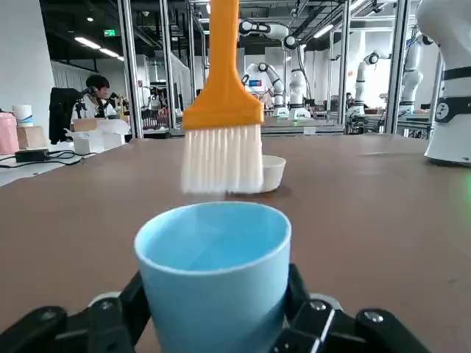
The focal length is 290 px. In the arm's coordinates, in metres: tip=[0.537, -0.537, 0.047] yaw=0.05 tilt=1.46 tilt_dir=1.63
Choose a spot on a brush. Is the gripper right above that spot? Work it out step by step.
Brush: pixel (222, 118)
Where the gripper would land: (221, 273)
Error right in the picture ~ 0.003 m
Error up in the picture ~ 0.035 m
Picture right, in the arm's axes = (cos(yaw), sin(yaw)) = (cos(0.05), sin(0.05)) = (0.999, 0.050)
Picture up, in the arm's axes = (-sin(yaw), cos(yaw)) = (-0.050, 0.999)
Move = error right * picture right + error up * picture up = 0.003 * (0.999, 0.050) + 0.035 * (-0.050, 0.999) = (0.001, 0.035) m
New position = tip + move = (0.537, -0.537) + (0.001, 0.035) = (0.538, -0.502) m
Distance to move = sqrt(0.001**2 + 0.035**2) = 0.035 m
Lined up (within 0.02 m)? 0.035 >= 0.02, so no
